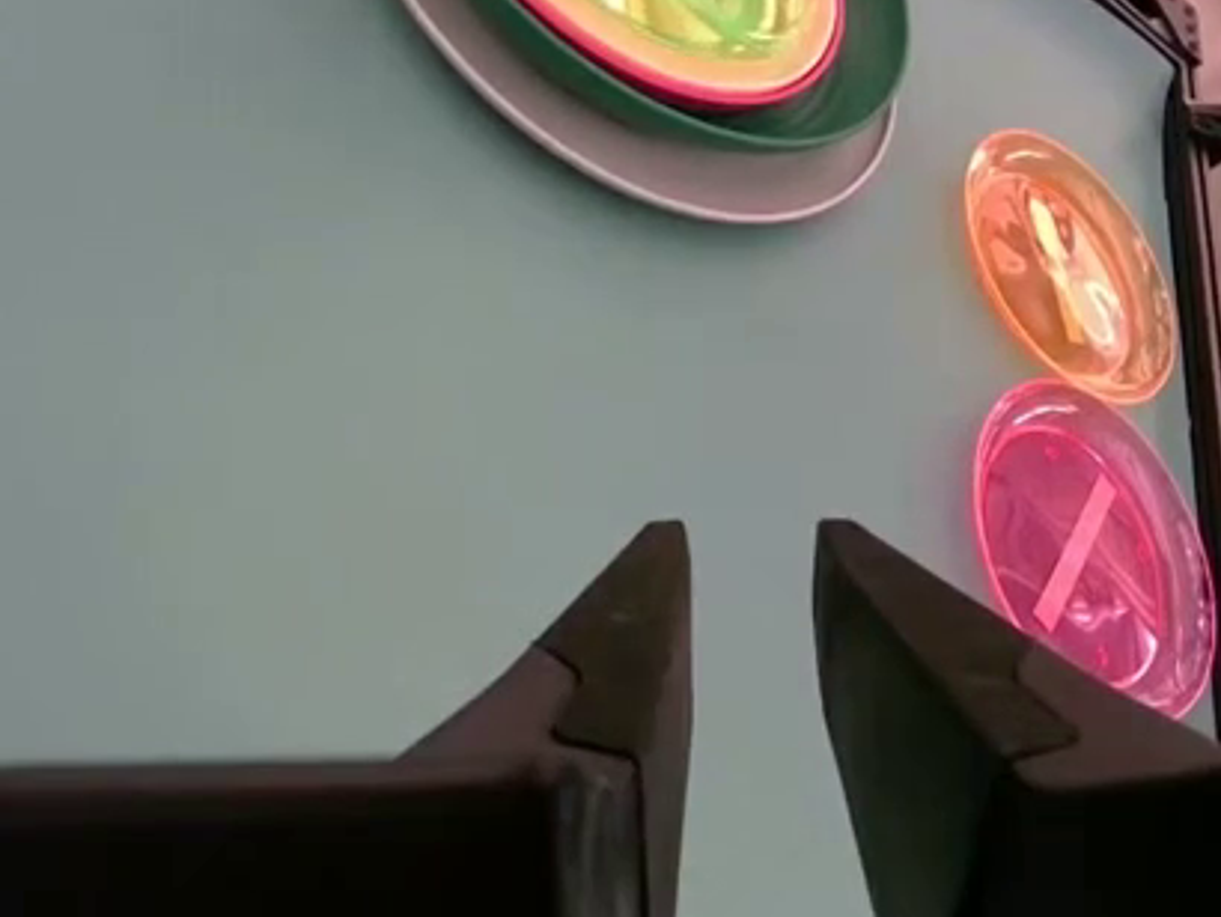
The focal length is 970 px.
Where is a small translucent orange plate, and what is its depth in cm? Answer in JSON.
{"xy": [1055, 242], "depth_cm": 51.0}
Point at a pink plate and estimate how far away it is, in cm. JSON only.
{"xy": [1082, 513], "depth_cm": 44.2}
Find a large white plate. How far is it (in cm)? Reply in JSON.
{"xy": [719, 186], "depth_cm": 38.2}
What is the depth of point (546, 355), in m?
0.32
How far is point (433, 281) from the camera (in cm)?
31.2
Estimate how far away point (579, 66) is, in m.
0.34
